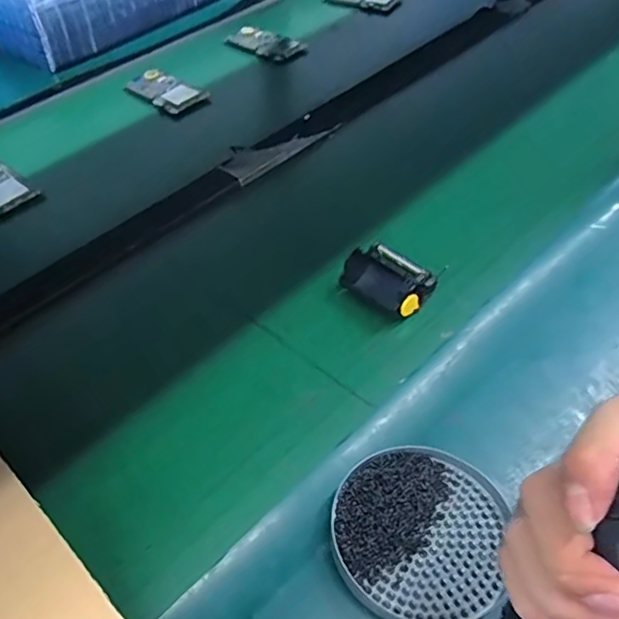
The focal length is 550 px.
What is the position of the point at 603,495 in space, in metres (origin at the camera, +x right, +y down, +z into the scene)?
(0.096, 0.062, 0.185)

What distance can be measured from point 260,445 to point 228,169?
35.0 cm

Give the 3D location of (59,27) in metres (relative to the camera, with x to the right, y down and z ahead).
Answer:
(-0.351, -0.387, 0.788)

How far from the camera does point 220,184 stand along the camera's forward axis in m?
0.62

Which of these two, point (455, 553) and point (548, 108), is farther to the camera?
point (548, 108)

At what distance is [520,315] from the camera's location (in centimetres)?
48.3

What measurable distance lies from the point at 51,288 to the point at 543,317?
1.441 feet

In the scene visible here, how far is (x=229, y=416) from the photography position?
1.355 ft

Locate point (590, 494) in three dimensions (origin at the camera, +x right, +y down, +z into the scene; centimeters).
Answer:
(9.3, 6.3, 18.6)

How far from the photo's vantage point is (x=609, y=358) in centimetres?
46.0

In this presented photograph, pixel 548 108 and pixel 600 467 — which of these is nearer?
pixel 600 467

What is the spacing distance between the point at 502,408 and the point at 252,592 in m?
0.23

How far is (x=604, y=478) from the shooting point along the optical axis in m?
0.19

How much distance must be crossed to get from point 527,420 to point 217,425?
23.3 centimetres

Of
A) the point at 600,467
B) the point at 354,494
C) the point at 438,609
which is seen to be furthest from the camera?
the point at 354,494

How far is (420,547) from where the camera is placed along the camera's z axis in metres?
0.34

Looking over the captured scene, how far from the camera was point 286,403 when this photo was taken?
425 millimetres

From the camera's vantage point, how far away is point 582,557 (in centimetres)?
19.6

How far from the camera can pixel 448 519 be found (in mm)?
351

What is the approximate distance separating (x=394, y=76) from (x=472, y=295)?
445 millimetres

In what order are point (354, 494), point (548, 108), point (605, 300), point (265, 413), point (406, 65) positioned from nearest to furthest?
point (354, 494)
point (265, 413)
point (605, 300)
point (548, 108)
point (406, 65)

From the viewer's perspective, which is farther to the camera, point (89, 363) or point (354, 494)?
point (89, 363)

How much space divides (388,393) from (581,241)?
10.23 inches
